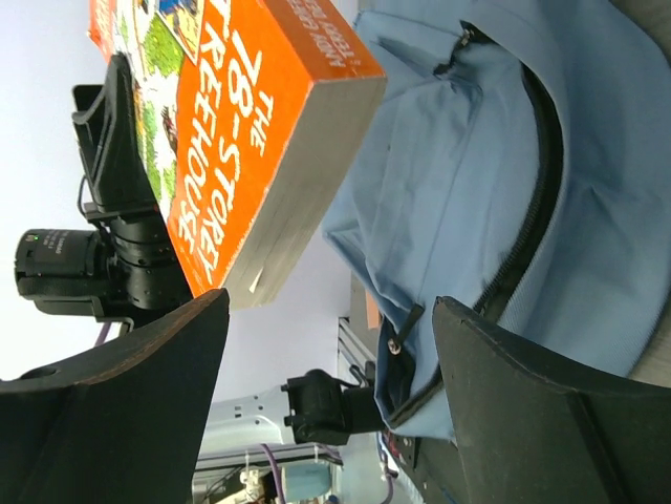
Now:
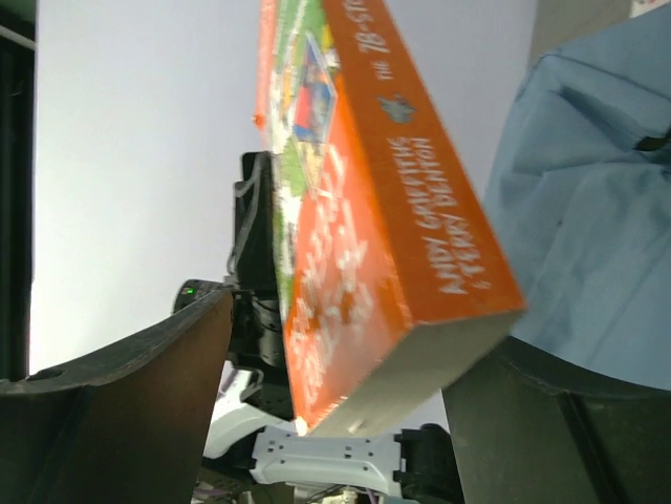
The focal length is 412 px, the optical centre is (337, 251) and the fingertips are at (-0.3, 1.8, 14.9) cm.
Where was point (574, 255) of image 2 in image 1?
[403, 173]
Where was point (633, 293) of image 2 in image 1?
[449, 194]
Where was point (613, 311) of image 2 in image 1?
[438, 214]
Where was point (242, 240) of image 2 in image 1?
[101, 158]
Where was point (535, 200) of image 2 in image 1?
[370, 133]
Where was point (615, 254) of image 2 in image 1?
[432, 164]
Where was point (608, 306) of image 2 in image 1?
[434, 211]
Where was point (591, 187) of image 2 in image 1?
[407, 109]
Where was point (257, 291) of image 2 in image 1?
[123, 214]
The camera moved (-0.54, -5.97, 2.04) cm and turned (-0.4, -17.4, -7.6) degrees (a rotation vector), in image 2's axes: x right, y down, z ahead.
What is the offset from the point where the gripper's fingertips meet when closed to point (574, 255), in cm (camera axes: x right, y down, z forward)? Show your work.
Match in image 1: (403, 173)
Lens distortion: small
Corrected for the turn = (403, 173) rotated by (0.4, 17.4, 7.6) degrees = (554, 181)
Disparity in y = 181 − 255 = -74 px
Pixels from centre = 181 − 251 = -70 px
Depth = (focal length × move down − pixels from centre × move ahead) / disparity = (412 × (-5.97) − (-70) × 2.04) / (-74) = (-2459.64 − (-142.8)) / (-74) = -2316.84 / (-74) = 31.3 cm
Right of the camera ≈ 18.2 cm
Down from the camera ≈ 0.3 cm
From the fingertips = (right, down, depth) − fingertips = (18.2, 0.3, 31.3) − (-0.3, 1.8, 14.9) = (18.5, -1.5, 16.4) cm
Is that point where the fingertips would close? no
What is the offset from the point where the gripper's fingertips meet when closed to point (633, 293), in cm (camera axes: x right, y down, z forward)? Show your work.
Match in image 1: (449, 194)
Lens distortion: small
Corrected for the turn = (449, 194) rotated by (0.4, 17.4, 7.6) degrees = (609, 209)
Disparity in y = 209 − 293 = -84 px
Pixels from centre = 209 − 251 = -42 px
Depth = (focal length × move down − pixels from centre × move ahead) / disparity = (412 × (-5.97) − (-42) × 2.04) / (-84) = (-2459.64 − (-85.68)) / (-84) = -2373.96 / (-84) = 28.3 cm
Right of the camera ≈ 20.7 cm
Down from the camera ≈ 2.9 cm
From the fingertips = (right, down, depth) − fingertips = (20.7, 2.9, 28.3) − (-0.3, 1.8, 14.9) = (21.0, 1.1, 13.4) cm
Is that point where the fingertips would close? no
